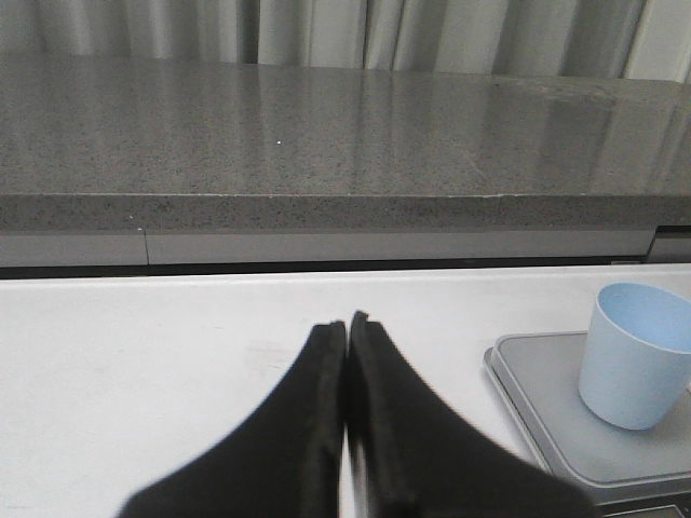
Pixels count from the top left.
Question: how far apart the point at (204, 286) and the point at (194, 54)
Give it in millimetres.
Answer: About 713 mm

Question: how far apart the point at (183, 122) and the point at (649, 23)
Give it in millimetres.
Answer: About 1025 mm

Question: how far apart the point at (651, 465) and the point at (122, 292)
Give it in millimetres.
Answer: About 471 mm

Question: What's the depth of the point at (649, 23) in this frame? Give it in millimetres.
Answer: About 1153 mm

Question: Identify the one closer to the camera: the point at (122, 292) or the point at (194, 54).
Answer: The point at (122, 292)

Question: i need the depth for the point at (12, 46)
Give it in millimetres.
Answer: About 1010 mm

